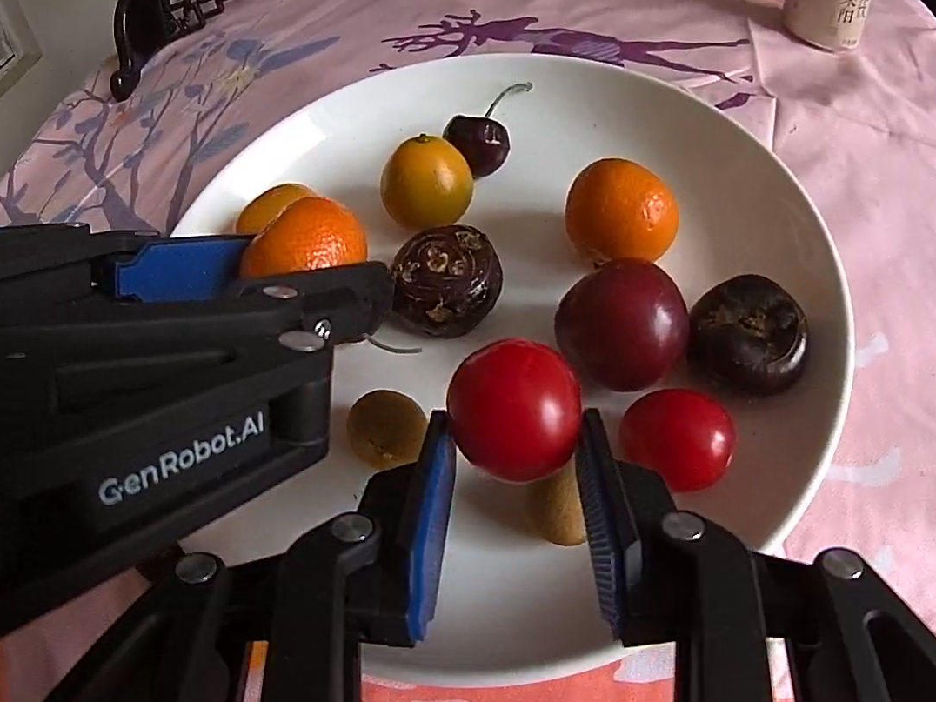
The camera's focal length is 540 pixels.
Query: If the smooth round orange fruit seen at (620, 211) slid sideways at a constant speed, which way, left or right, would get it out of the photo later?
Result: left
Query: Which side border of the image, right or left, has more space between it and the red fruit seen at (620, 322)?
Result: left
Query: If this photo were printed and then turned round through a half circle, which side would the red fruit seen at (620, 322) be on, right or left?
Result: left
